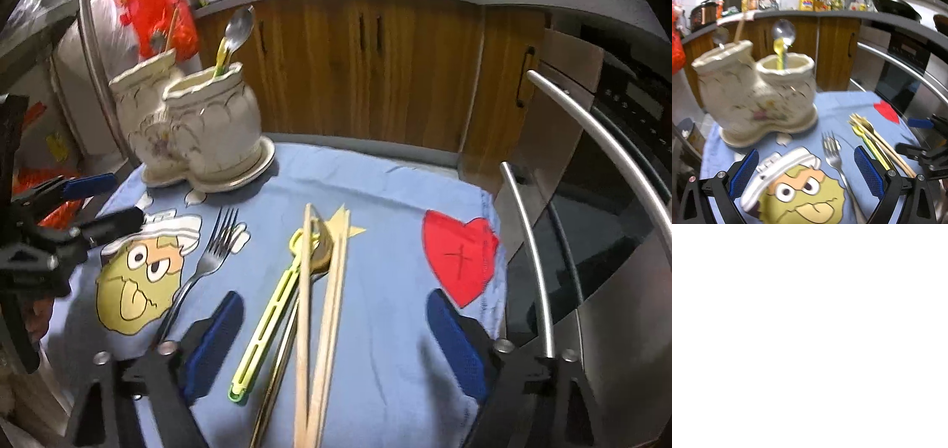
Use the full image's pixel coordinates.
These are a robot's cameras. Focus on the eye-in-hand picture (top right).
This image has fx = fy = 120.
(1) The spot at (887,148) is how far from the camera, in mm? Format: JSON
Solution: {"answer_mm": 186}
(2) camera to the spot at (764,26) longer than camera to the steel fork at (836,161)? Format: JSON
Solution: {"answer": true}
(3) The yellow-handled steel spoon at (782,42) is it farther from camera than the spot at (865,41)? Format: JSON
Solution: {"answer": false}
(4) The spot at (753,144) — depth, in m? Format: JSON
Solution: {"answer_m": 0.184}
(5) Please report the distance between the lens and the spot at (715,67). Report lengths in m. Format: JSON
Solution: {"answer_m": 0.087}
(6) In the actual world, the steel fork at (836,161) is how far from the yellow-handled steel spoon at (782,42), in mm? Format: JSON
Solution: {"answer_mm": 210}
